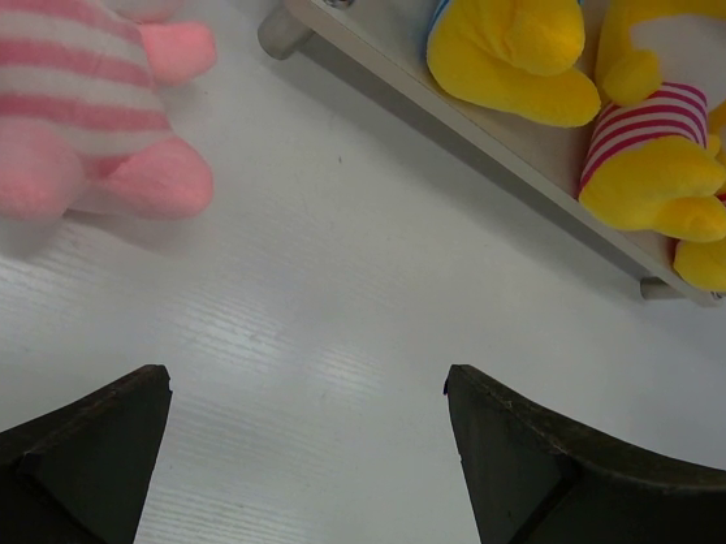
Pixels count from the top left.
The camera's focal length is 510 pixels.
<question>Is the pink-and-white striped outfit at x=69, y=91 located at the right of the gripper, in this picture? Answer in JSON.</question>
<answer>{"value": false}</answer>
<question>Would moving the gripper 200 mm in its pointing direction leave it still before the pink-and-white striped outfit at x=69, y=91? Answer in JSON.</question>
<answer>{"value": false}</answer>
